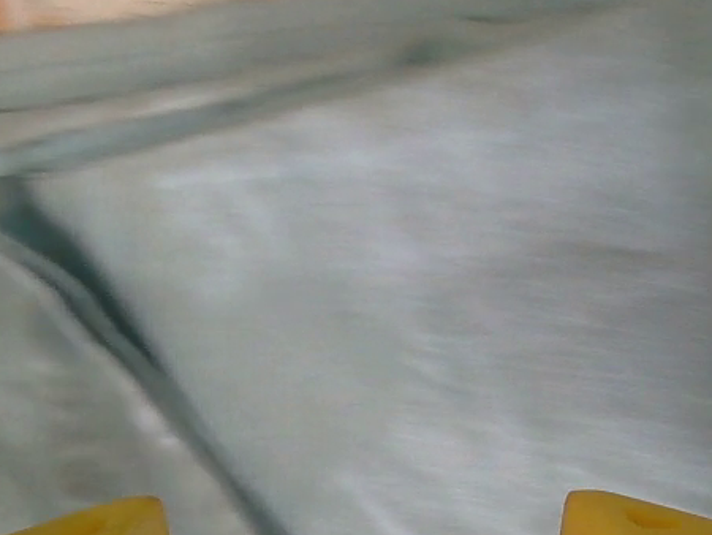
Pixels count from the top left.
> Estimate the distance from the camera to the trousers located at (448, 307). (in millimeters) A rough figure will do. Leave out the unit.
190
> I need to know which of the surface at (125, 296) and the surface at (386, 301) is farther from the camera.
surface at (125, 296)
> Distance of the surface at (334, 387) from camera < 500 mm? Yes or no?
Yes.
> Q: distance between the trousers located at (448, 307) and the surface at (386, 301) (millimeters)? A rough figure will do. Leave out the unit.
21
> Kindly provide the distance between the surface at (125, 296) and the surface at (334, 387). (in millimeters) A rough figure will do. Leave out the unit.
104
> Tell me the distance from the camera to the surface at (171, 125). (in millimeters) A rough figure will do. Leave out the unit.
224
